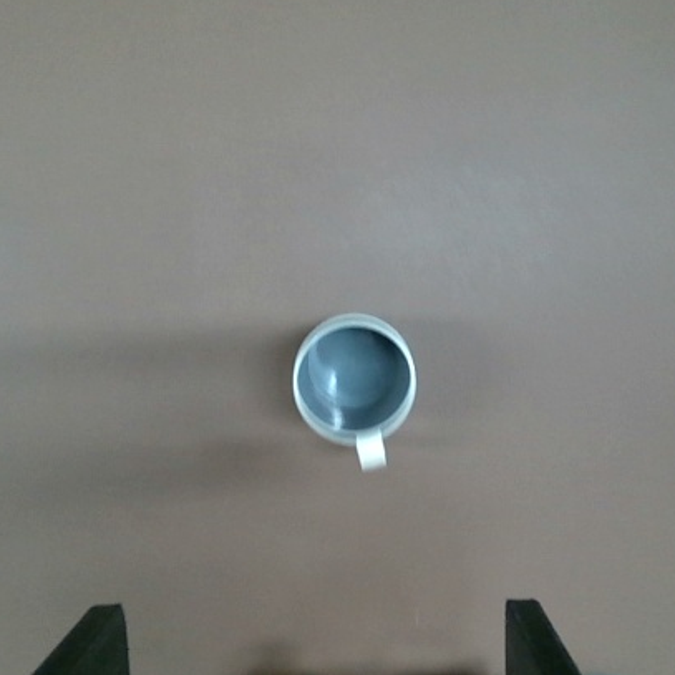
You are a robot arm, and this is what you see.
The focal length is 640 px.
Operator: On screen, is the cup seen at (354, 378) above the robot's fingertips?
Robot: yes
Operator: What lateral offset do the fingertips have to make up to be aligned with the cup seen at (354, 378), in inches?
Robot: 0.4 in to the right
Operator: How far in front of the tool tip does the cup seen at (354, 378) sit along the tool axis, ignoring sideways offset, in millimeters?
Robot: 344 mm
